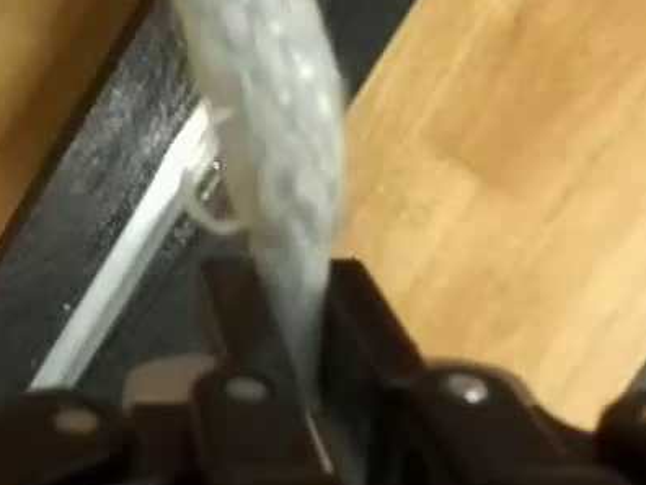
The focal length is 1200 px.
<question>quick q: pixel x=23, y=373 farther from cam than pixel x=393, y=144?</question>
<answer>no</answer>
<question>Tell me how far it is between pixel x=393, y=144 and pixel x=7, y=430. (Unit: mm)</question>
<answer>325mm</answer>
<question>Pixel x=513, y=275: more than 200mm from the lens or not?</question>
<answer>yes</answer>
